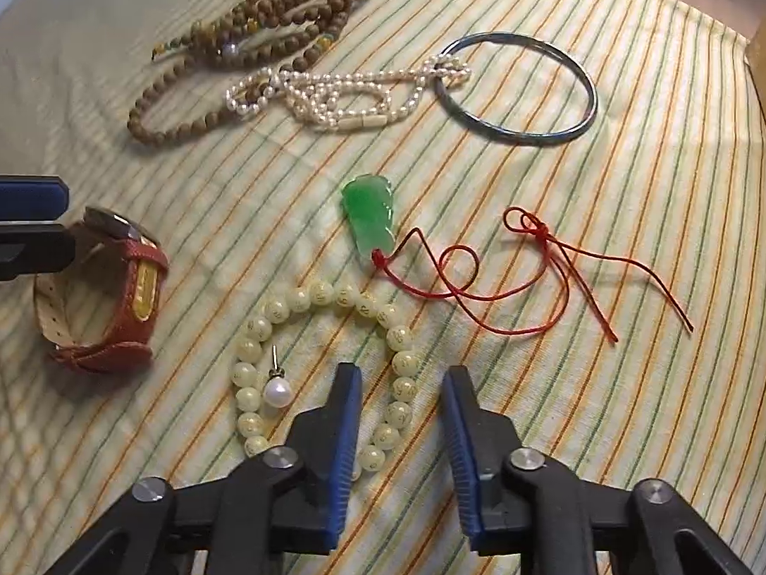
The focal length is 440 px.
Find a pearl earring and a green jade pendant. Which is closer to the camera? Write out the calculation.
Pearl earring: pixel (276, 394), depth ≈ 12.3 cm
Green jade pendant: pixel (366, 210), depth ≈ 14.4 cm
Depths: 12.3 < 14.4
Answer: pearl earring
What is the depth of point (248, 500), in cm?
6.6
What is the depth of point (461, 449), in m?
0.086
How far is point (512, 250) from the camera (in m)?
0.138
